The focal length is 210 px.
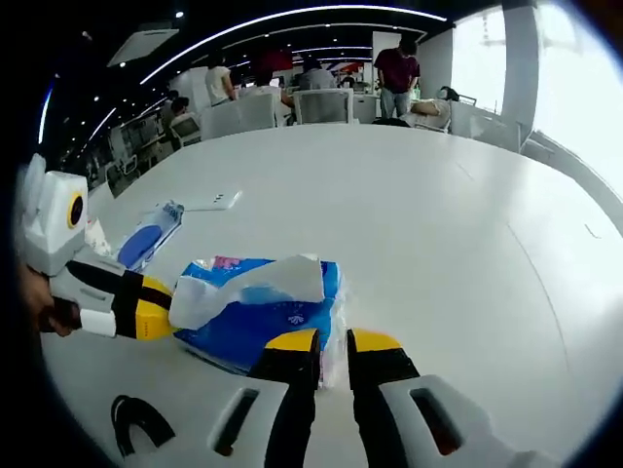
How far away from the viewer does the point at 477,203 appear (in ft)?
0.98

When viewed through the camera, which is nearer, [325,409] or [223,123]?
[325,409]

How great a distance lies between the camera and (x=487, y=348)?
130 mm

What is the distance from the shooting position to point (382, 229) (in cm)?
25.6

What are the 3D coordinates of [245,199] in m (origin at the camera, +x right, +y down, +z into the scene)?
(-0.142, -0.068, 0.329)

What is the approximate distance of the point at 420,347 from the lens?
14.5 cm

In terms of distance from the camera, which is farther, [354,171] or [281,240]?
[354,171]

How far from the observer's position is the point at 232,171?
1.437 feet

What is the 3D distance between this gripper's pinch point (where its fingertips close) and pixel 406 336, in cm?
6.6

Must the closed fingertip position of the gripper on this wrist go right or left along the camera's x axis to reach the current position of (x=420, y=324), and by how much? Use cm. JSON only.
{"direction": "right", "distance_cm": 7.0}

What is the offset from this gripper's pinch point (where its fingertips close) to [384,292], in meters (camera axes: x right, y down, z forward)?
(0.043, -0.005, 0.061)

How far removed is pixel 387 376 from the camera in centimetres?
6.3

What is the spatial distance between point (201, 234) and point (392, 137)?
1.969ft

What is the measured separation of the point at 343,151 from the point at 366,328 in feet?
1.41

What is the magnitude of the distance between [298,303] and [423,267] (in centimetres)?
14.8

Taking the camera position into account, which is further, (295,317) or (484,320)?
(484,320)

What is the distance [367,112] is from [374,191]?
2561mm

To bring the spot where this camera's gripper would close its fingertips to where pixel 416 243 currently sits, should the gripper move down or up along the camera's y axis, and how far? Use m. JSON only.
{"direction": "up", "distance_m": 0.050}

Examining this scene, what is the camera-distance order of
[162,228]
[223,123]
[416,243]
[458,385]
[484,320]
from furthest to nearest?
[223,123] > [162,228] > [416,243] > [484,320] > [458,385]

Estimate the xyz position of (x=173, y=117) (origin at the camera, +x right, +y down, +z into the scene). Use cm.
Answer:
(-212.9, -166.9, 185.6)

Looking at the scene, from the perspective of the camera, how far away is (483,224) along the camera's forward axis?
0.26 m

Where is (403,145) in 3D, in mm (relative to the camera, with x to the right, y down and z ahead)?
(214, -267, 523)

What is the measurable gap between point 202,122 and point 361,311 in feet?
4.27

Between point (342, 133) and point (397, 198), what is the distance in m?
0.44

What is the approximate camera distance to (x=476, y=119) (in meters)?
0.73

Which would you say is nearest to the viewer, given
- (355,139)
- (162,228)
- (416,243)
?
(416,243)

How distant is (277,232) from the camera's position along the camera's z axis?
0.851ft
